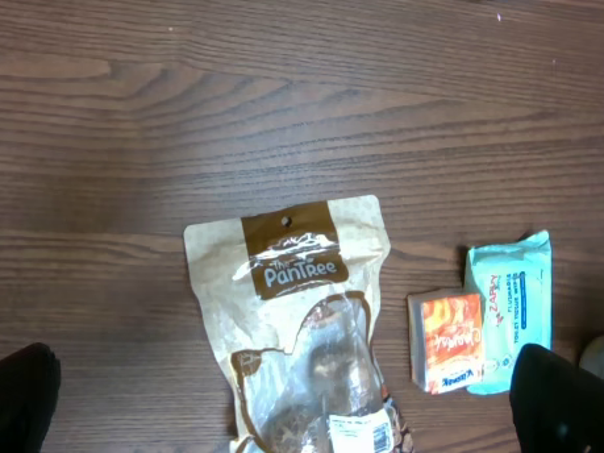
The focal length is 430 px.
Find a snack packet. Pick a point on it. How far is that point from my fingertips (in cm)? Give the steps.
Where the fingertips would meet: pixel (273, 368), depth ≈ 9.5 cm
Snack packet: pixel (283, 264), depth ≈ 31.0 cm
Ahead = object depth - fingertip depth = 31.0 - 9.5 = 21.5 cm
Right of the fingertips ≈ 0.5 cm
Down from the fingertips ≈ 0.0 cm
Straight-line distance = sqrt(ahead^2 + right^2 + down^2) = sqrt(21.5^2 + 0.5^2 + 0.0^2) = 21.5 cm
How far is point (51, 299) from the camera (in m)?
0.301
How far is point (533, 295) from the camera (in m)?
0.351
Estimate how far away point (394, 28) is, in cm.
34.2
